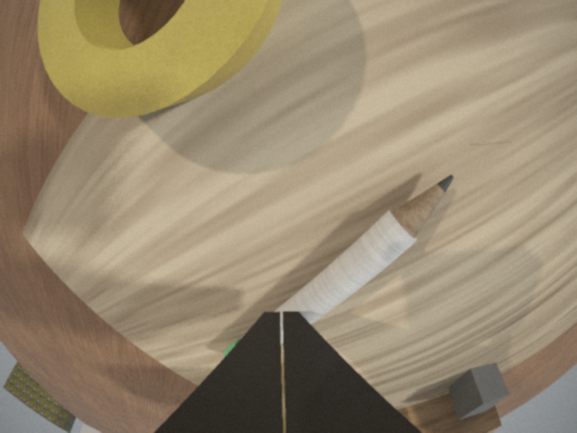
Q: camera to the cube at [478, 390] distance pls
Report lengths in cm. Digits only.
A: 12.7
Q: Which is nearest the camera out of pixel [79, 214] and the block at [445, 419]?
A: pixel [79, 214]
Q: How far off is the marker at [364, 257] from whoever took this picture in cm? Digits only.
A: 7.3
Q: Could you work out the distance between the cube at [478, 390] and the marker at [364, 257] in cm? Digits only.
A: 17.3
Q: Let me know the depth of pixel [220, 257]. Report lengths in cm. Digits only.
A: 8.9
